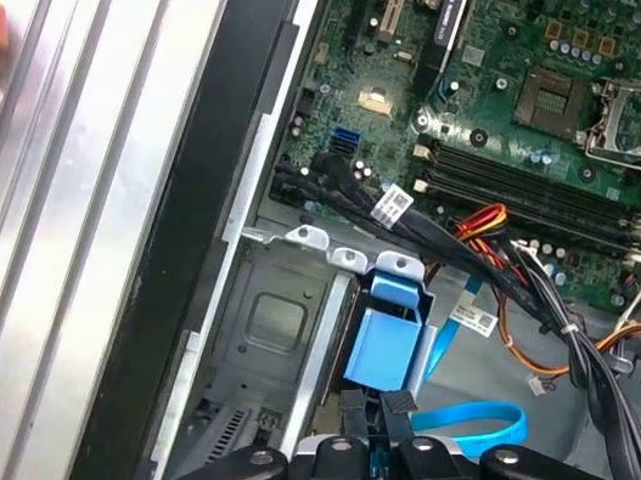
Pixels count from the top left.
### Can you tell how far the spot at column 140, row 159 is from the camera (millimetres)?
Close to 335 millimetres.

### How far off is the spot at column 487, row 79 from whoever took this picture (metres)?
About 0.309 metres.

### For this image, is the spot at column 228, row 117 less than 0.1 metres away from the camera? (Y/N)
N.

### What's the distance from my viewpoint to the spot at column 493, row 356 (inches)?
Maybe 12.7 inches.

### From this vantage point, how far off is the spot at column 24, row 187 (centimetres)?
Somewhere near 33.8 centimetres.

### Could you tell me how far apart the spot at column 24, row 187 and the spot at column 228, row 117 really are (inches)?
I'd say 9.9 inches.

